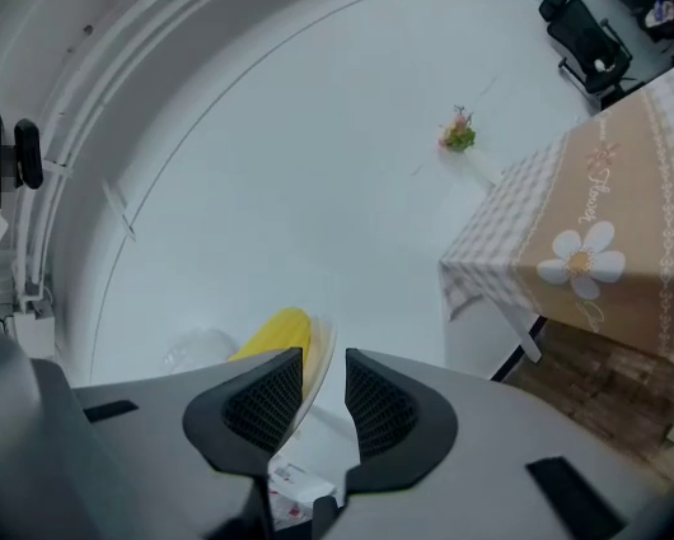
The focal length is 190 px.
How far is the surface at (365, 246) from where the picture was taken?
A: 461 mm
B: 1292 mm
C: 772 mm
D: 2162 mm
C
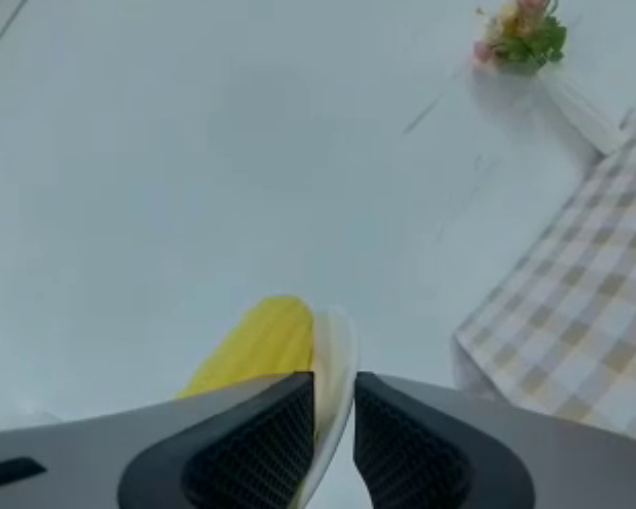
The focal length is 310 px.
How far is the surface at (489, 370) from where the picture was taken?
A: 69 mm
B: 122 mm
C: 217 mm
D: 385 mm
D
